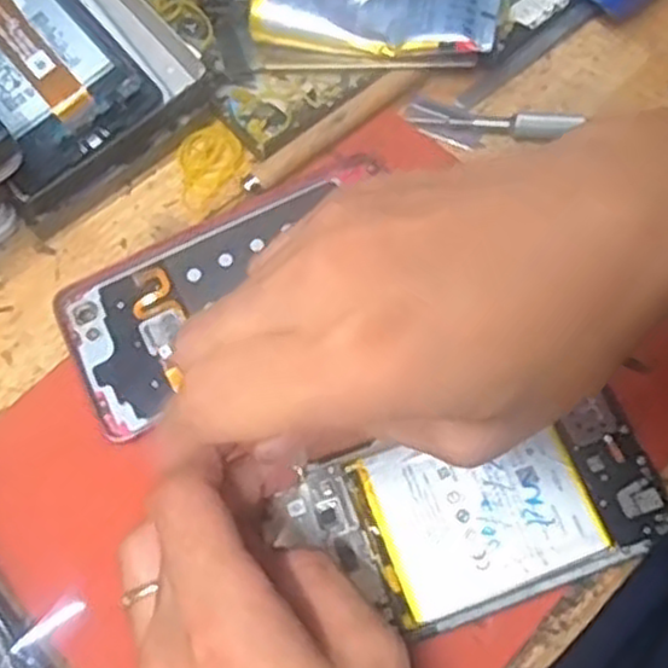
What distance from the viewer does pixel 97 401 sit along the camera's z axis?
35.0 centimetres

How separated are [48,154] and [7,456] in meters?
0.128

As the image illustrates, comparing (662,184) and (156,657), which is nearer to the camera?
(662,184)

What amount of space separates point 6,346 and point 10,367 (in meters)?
0.010

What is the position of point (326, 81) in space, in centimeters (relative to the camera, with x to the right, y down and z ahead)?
(-0.3, -12.1, 40.4)

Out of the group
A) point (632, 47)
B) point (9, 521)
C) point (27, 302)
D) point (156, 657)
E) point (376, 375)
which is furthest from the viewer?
point (632, 47)

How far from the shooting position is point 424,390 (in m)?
0.208

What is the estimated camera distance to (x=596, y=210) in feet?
0.709

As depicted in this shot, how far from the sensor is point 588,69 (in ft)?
1.330

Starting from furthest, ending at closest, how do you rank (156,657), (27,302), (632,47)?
(632,47) → (27,302) → (156,657)

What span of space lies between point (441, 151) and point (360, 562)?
0.607 ft

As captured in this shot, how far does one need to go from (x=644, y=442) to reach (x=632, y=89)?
172 mm

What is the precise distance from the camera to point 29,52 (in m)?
0.373

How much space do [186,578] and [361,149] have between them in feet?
0.681

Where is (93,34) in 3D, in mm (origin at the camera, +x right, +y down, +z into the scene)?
(-109, -136, 379)

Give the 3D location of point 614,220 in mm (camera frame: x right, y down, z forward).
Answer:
(71, -29, 215)

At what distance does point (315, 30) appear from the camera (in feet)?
1.281

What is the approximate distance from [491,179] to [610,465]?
5.77 inches

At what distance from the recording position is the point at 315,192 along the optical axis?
0.381 meters

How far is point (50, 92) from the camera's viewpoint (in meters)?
0.370

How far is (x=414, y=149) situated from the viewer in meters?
0.391

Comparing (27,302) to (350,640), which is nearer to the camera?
(350,640)
